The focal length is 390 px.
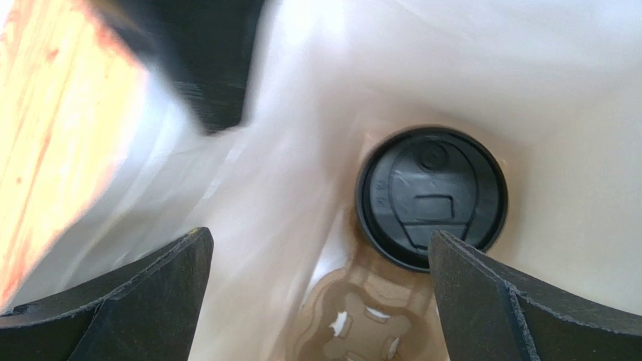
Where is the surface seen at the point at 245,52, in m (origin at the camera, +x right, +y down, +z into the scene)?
(-0.017, -0.029, 0.090)

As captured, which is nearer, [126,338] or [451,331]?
[126,338]

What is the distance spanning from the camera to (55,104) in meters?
0.435

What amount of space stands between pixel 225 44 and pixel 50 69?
1.556 ft

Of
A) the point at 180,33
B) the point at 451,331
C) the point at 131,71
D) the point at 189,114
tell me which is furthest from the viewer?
the point at 131,71

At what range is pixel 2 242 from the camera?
0.414 meters

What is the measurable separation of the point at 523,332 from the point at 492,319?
1.5 cm

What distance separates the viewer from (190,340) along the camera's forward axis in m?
0.126

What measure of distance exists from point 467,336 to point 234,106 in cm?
9.0

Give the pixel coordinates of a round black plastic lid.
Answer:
[431, 196]

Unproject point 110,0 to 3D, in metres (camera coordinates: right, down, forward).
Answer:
(-0.037, -0.032, 0.070)

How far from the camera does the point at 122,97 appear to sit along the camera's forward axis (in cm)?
41.7

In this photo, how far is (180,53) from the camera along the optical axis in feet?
0.252

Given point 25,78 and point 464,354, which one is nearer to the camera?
point 464,354

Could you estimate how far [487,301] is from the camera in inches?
3.82

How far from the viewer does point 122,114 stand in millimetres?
413

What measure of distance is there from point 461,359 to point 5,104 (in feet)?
1.796

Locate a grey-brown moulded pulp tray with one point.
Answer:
[356, 333]

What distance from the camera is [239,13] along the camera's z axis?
84 millimetres
